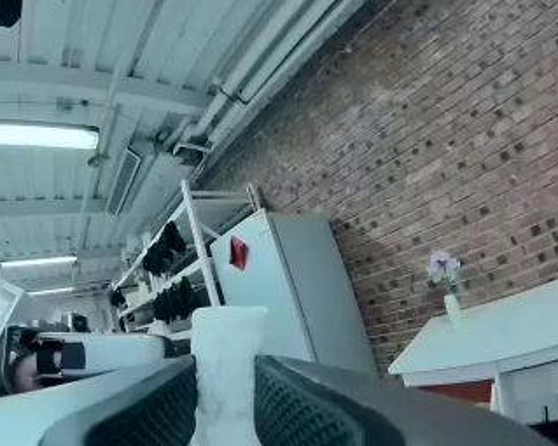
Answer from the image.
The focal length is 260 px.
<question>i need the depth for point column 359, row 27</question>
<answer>Approx. 157 cm.</answer>
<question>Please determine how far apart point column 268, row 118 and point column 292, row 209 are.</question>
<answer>Approx. 82 cm.</answer>
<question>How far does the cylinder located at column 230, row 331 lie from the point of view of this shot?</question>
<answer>Approx. 11 cm.</answer>
